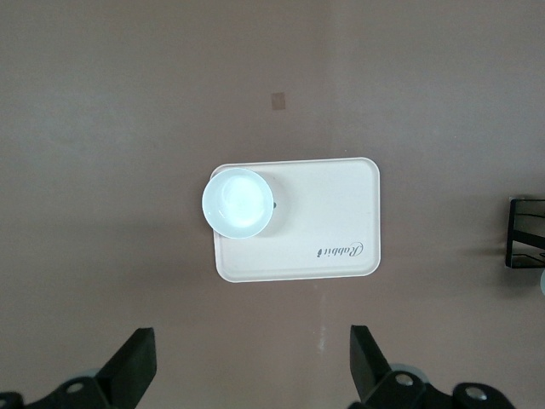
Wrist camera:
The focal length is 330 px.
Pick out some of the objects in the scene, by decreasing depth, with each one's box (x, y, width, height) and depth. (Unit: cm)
white rectangular tray: [212, 158, 169, 124]; 61.1 cm
light blue bowl: [202, 168, 72, 71]; 58.9 cm
black metal rack: [506, 199, 39, 69]; 57.4 cm

